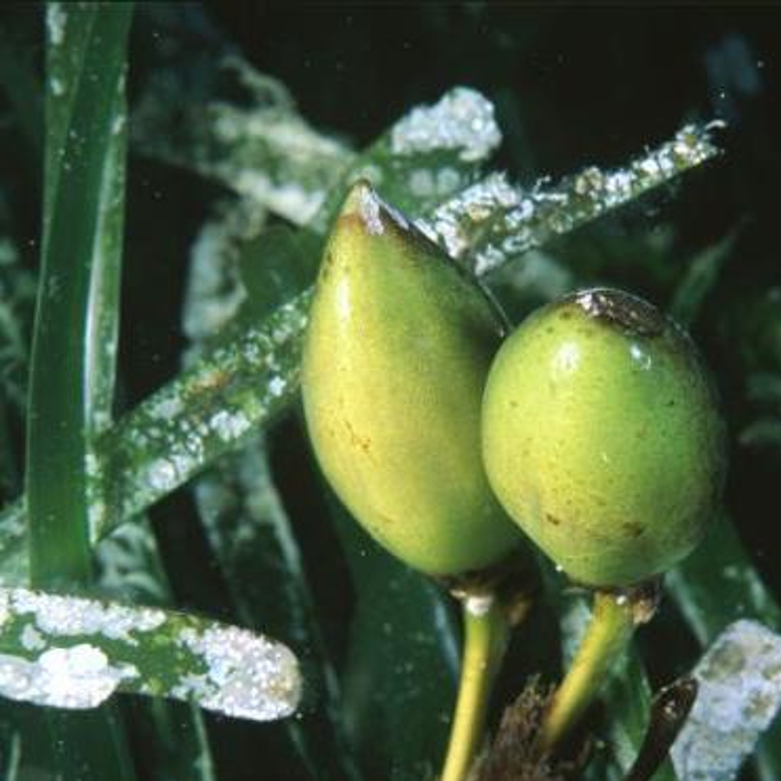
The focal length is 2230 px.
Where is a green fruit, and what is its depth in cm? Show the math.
Position in the image: (403, 392)
Edge pixels: (361, 182), (441, 573)
Span in the image = √((441 − 361)² + (573 − 182)²) = 399 px
Physical span ≈ 2.8 cm
Distance from the camera = focal length × physical span / span in the image = 2230 × 2.8 / 399 = 15.6 cm
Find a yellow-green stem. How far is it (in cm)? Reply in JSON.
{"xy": [474, 687], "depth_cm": 17.5}
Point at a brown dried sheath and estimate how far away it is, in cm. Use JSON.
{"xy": [636, 773], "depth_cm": 16.9}
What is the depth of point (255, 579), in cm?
20.6
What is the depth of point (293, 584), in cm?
20.6
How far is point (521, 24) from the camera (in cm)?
23.7
